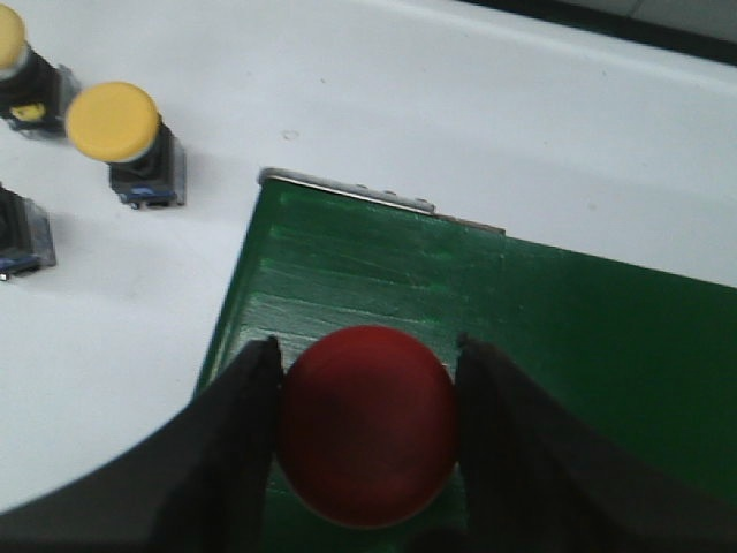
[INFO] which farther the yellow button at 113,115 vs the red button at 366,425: yellow button
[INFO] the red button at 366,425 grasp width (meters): 0.036
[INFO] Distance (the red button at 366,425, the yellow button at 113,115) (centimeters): 19.8
